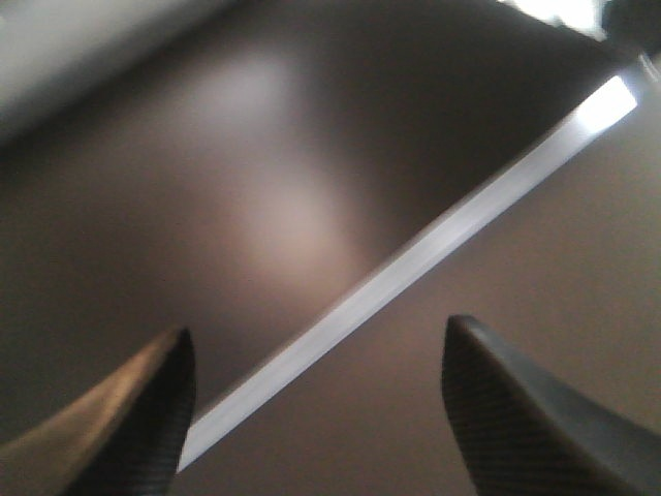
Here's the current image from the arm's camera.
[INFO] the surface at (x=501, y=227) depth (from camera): 55.3 cm
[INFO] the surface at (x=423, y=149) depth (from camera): 59.6 cm
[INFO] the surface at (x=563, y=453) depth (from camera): 6.8 cm
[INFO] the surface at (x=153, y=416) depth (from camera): 9.1 cm
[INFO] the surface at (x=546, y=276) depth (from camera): 52.8 cm
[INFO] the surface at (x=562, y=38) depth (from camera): 62.7 cm
